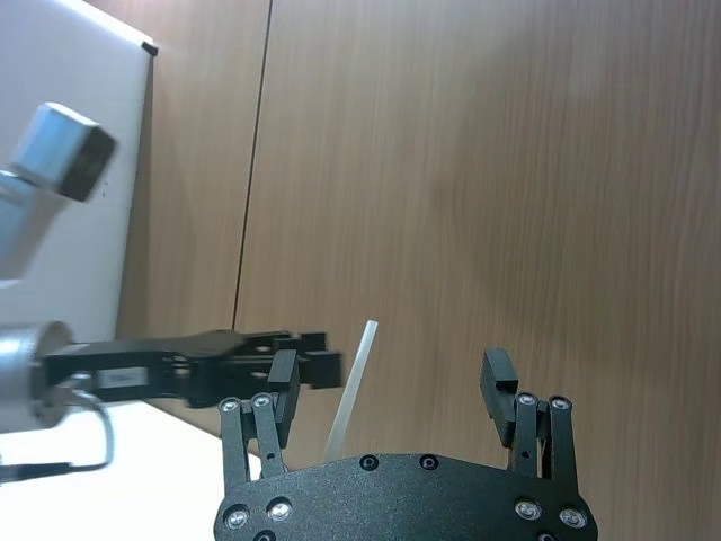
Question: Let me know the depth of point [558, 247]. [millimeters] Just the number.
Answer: 382

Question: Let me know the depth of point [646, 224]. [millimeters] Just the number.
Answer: 343

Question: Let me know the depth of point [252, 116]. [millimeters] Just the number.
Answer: 635

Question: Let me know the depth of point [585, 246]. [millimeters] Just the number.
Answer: 369

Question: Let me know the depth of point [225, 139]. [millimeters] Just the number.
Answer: 671

